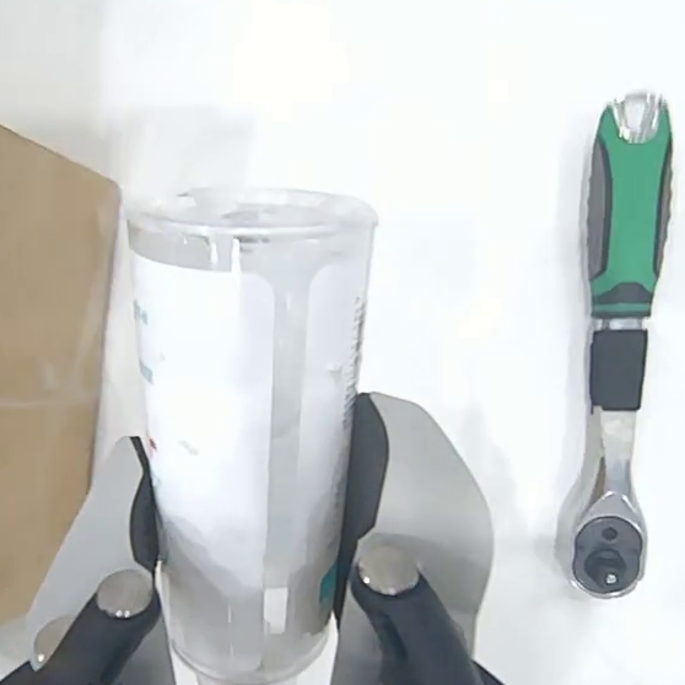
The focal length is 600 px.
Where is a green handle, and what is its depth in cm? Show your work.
Location: (627, 188)
Endpoints: (624, 317), (631, 95)
Size in the image = sqrt((631 - 624)**2 + (317 - 95)**2) = 222 px
Actual size ~ 8.9 cm
Depth = focal length * actual size / size in the image = 600 * 8.9 / 222 = 24.1 cm
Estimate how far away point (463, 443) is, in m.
0.283
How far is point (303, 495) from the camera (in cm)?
10.0
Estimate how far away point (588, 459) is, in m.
0.261
